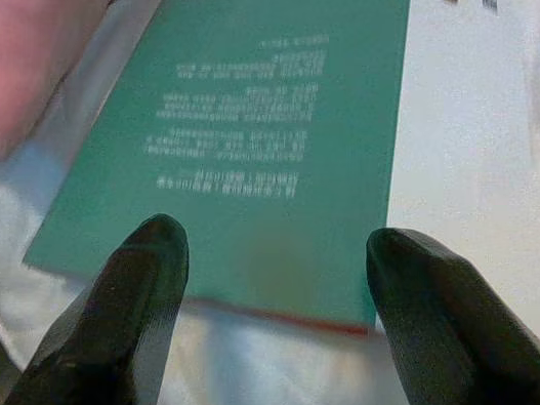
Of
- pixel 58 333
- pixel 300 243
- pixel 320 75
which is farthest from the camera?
pixel 320 75

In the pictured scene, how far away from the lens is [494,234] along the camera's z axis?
159 mm

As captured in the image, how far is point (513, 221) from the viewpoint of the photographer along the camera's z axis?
0.529 feet

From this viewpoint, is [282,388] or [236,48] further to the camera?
[236,48]

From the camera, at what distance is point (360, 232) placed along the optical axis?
0.494ft

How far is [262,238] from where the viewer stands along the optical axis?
158mm

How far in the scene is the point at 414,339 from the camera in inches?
3.16

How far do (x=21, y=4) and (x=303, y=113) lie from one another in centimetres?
13.0

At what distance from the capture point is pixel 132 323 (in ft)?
0.203

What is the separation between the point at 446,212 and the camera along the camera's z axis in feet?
0.532

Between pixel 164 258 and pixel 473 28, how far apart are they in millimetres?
203

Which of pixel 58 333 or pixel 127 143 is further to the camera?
pixel 127 143

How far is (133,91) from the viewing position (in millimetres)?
220

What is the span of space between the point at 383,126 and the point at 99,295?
137 mm

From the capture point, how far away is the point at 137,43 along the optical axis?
24.0 cm

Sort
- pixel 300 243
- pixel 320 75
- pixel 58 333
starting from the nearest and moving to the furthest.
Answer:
pixel 58 333 < pixel 300 243 < pixel 320 75

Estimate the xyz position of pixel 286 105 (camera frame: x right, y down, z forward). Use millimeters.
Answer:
(7, -44, 190)

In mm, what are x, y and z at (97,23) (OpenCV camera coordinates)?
(-94, -98, 223)

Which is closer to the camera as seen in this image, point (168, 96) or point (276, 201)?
point (276, 201)

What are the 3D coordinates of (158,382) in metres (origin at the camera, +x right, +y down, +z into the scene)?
(-0.021, 0.034, 0.077)

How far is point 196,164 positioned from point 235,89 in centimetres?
4.4

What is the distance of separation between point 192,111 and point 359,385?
140 mm

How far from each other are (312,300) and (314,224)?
0.030m
